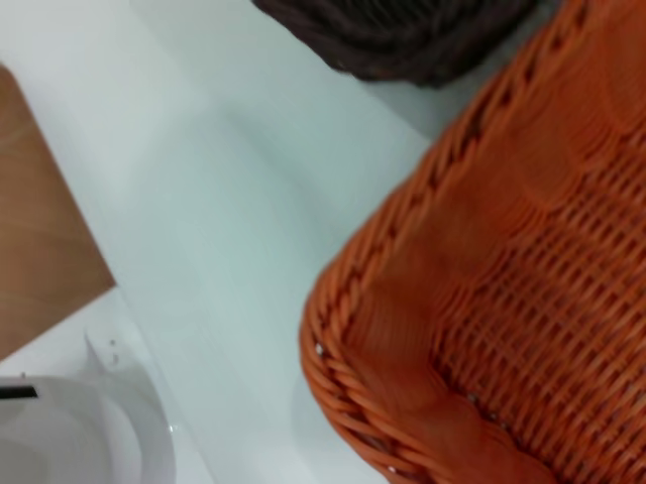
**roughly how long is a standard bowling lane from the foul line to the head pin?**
it's about 60 feet, or a little over 18 meters.

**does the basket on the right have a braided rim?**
yes, it does

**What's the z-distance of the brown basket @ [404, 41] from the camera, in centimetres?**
20.0 cm.

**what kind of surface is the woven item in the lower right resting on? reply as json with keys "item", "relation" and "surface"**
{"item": "woven basket", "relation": "on", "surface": "smooth white surface"}

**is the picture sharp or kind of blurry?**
a bit blurry

